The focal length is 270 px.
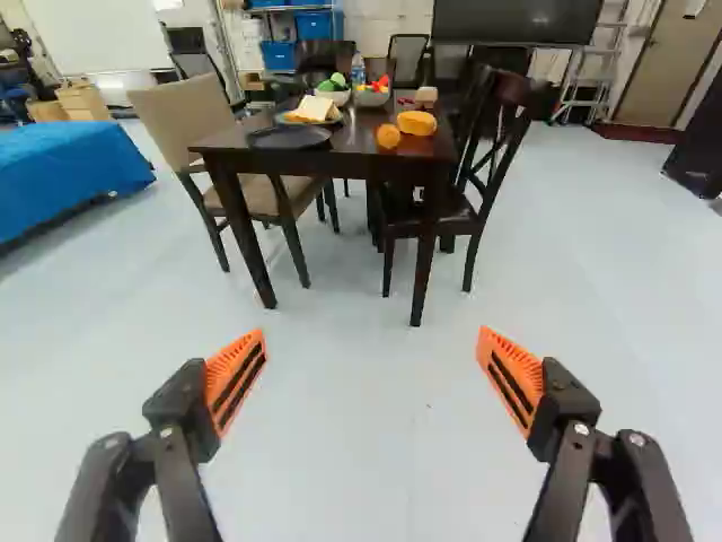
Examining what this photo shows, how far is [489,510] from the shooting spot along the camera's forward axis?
72.4 cm

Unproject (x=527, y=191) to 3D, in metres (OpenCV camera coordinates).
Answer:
(1.261, -0.738, 2.180)

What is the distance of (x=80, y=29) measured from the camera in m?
3.801

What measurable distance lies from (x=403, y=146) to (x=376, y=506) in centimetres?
101.1

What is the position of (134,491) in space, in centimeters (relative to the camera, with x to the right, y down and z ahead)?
(-9.4, 8.3, 10.3)

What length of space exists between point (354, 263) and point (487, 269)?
722mm

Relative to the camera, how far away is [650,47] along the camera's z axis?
10.656 ft

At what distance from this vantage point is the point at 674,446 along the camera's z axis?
81.2 centimetres

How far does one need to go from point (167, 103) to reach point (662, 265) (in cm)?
249.3

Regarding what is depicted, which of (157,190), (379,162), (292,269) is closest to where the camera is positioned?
(379,162)

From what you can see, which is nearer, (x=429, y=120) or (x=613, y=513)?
(x=613, y=513)

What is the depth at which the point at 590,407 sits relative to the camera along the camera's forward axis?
10.9 cm

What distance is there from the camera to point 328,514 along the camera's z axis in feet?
2.367

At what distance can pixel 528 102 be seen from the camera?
32.93 inches

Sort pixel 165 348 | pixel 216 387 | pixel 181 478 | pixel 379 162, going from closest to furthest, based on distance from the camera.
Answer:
pixel 181 478 < pixel 216 387 < pixel 379 162 < pixel 165 348

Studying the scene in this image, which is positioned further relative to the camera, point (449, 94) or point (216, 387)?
point (449, 94)

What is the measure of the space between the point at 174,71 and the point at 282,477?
18.925 ft

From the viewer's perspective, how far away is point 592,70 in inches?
138.63

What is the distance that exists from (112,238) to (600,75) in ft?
18.711

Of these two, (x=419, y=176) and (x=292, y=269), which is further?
(x=292, y=269)

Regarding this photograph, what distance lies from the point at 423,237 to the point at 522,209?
1.426m

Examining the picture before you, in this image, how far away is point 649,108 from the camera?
3.657 metres

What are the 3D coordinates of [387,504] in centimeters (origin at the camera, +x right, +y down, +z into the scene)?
(4.3, 61.1, 73.7)
